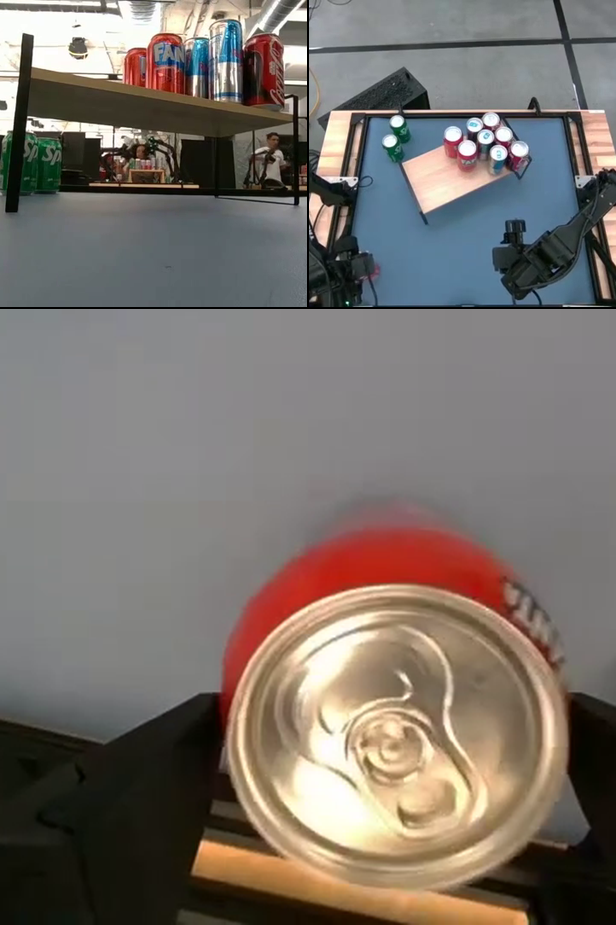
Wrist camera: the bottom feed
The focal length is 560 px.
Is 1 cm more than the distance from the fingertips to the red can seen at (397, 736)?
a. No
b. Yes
a
